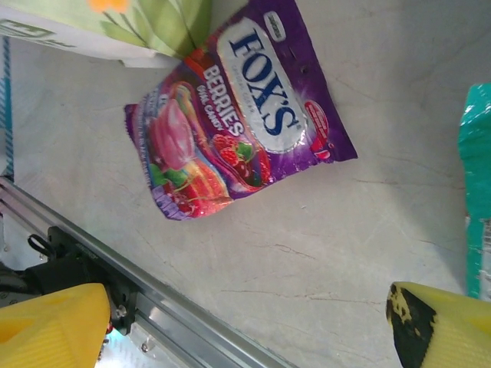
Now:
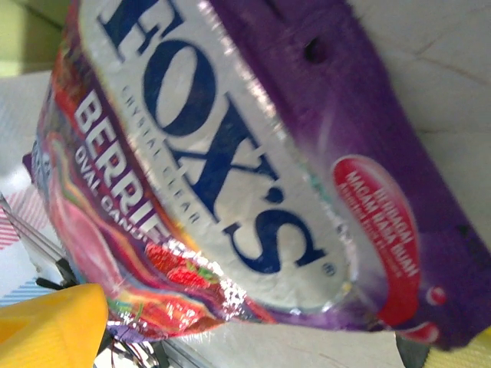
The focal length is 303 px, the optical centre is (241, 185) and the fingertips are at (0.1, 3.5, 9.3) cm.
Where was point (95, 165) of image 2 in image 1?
[209, 91]
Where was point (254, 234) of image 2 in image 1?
[274, 118]
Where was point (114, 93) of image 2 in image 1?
[228, 66]
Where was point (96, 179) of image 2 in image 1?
[206, 97]
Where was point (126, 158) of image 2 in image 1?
[227, 89]
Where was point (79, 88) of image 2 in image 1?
[209, 63]
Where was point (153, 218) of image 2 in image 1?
[231, 112]
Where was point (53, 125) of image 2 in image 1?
[183, 78]
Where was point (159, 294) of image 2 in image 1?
[207, 168]
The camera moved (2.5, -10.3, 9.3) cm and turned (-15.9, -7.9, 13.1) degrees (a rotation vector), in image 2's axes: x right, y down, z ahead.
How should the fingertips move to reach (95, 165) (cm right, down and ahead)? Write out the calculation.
Match in image 1: (209, 91)
Lens distortion: small
Without the rotation = (209, 91) rotated by (15.9, 7.9, -13.1) degrees = (216, -4)
Parallax in y = -4 − 165 = -169 px
Pixels from centre = -4 − 185 = -189 px
Depth = (focal length × move down − pixels from centre × move ahead) ÷ parallax = (303 × (-10.3) − (-189) × 9.3) ÷ (-169) = (-3120.9 − (-1757.7)) ÷ (-169) = -1363.2 ÷ (-169) = 8.1 cm
Right of the camera = (x − centre x) × depth ÷ focal length = (95 − 241) × 8.1 ÷ 303 = -3.9 cm
Down from the camera = (y − centre y) × depth ÷ focal length = (165 − 185) × 8.1 ÷ 303 = -0.5 cm
Offset = (right, down, depth) − fingertips = (-3.9, -0.5, 8.1) − (0.1, 3.5, 9.3) = (-4.0, -4.0, -1.2) cm
Is that point where the fingertips would close? no
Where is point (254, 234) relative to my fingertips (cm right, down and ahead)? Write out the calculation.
Match in image 1: (274, 118)
Lens distortion: small
Without the rotation = (274, 118) rotated by (15.9, 7.9, -13.1) degrees = (294, 7)
Parallax in y = 7 − 234 = -227 px
Pixels from centre = 7 − 185 = -178 px
Depth = (focal length × move down − pixels from centre × move ahead) ÷ parallax = (303 × (-10.3) − (-178) × 9.3) ÷ (-227) = (-3120.9 − (-1655.4)) ÷ (-227) = -1465.5 ÷ (-227) = 6.5 cm
Right of the camera = (x − centre x) × depth ÷ focal length = (254 − 241) × 6.5 ÷ 303 = 0.3 cm
Down from the camera = (y − centre y) × depth ÷ focal length = (234 − 185) × 6.5 ÷ 303 = 1.1 cm
Offset = (right, down, depth) − fingertips = (0.3, 1.1, 6.5) − (0.1, 3.5, 9.3) = (0.2, -2.4, -2.8) cm
Is that point where the fingertips would close? no
